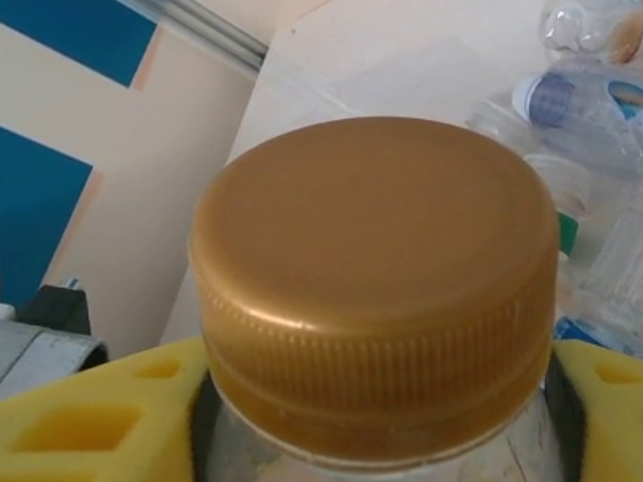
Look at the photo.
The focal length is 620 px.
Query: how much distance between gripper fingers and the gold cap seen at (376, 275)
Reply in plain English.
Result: The gold cap seen at (376, 275) lies roughly 34 mm from the fingertips.
